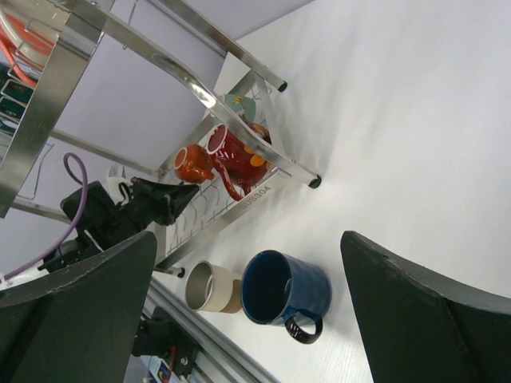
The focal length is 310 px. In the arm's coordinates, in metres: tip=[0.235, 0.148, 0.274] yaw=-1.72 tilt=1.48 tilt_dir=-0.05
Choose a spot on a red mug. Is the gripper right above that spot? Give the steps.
Red mug: pixel (192, 159)
Going straight down, the gripper lands at: (444, 315)
Gap right in the image ≈ -0.242 m
Gap up in the image ≈ 0.243 m
Image right, in the arm's axes = (cos(yaw), sin(yaw)) = (cos(-1.72), sin(-1.72)) = (-0.149, -0.989)
Image up, in the arm's axes = (-sin(yaw), cos(yaw)) = (0.989, -0.149)
Move = gap right * image right + gap up * image up = -0.242 * (-0.149, -0.989) + 0.243 * (0.989, -0.149) = (0.276, 0.203) m
Goal = tip + move = (0.235, 0.148) + (0.276, 0.203) = (0.511, 0.351) m
Distance to move = sqrt(0.276^2 + 0.203^2) = 0.343 m
Lined up (within 0.02 m)? 0.343 >= 0.02, so no
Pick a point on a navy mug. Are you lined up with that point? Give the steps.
Navy mug: pixel (302, 291)
Going straight down, the gripper lands at: (444, 315)
Gap right in the image ≈ -0.123 m
Gap up in the image ≈ 0.035 m
Image right, in the arm's axes = (cos(yaw), sin(yaw)) = (cos(-1.72), sin(-1.72)) = (-0.149, -0.989)
Image up, in the arm's axes = (-sin(yaw), cos(yaw)) = (0.989, -0.149)
Move = gap right * image right + gap up * image up = -0.123 * (-0.149, -0.989) + 0.035 * (0.989, -0.149) = (0.053, 0.116) m
Goal = tip + move = (0.235, 0.148) + (0.053, 0.116) = (0.288, 0.264) m
Distance to move = sqrt(0.053^2 + 0.116^2) = 0.128 m
Lined up (within 0.02 m)? 0.128 >= 0.02, so no
